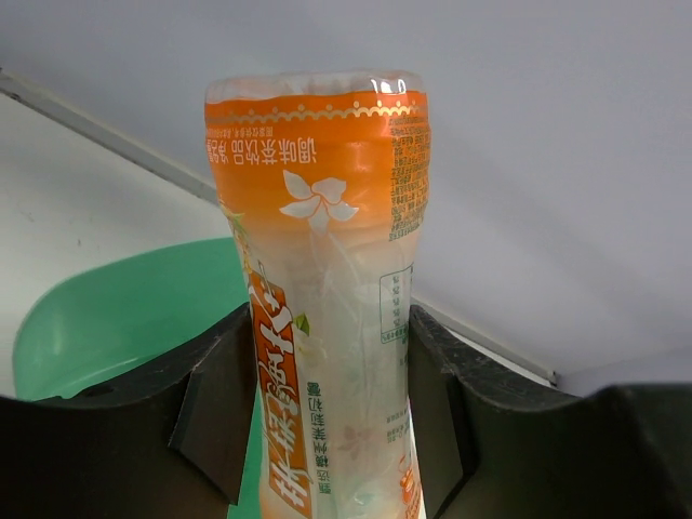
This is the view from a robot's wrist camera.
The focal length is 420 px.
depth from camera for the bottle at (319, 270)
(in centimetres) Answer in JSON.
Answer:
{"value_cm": 10.5}
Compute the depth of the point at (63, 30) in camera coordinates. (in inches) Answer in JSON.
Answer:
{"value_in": 17.8}
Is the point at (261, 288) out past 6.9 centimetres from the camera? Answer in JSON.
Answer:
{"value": true}
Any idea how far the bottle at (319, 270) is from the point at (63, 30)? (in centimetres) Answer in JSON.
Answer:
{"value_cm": 52.5}
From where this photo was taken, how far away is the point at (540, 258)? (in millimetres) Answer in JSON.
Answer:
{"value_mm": 651}
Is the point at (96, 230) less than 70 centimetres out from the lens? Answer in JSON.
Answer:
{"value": true}
